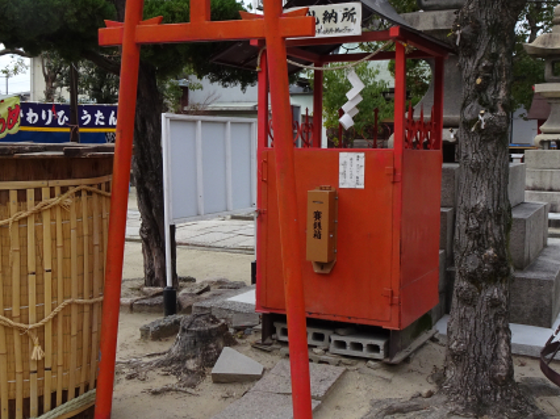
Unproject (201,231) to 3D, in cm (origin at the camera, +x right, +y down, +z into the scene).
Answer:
(-139, 39, 1193)

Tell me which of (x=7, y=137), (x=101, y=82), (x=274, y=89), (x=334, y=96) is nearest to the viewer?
(x=274, y=89)

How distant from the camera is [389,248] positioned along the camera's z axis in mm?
4768

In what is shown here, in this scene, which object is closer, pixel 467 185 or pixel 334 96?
pixel 467 185

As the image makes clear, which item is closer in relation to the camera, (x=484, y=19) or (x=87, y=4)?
(x=484, y=19)

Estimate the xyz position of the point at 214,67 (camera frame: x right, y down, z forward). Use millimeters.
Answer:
(-664, -1442, 6832)

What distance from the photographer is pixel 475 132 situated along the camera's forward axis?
4003 millimetres

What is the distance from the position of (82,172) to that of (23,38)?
3.33 m

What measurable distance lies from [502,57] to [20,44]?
14.4ft

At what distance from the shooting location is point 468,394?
4050 mm

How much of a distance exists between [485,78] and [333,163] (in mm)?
1321

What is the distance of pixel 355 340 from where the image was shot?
16.3 ft

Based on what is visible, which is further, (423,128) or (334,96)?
(334,96)

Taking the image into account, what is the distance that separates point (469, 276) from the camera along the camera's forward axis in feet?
13.3

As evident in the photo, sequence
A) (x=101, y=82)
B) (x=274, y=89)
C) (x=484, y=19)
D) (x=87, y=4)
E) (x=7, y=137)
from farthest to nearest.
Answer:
(x=101, y=82)
(x=7, y=137)
(x=87, y=4)
(x=484, y=19)
(x=274, y=89)

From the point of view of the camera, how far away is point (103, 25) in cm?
640

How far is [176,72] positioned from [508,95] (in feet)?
14.7

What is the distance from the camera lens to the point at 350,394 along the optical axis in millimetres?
4475

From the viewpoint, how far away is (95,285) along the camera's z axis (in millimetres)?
3494

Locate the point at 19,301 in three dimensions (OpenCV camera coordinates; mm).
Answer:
(-1256, 443, 3204)

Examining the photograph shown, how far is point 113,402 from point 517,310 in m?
3.50

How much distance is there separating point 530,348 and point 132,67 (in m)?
3.70

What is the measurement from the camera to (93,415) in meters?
3.65
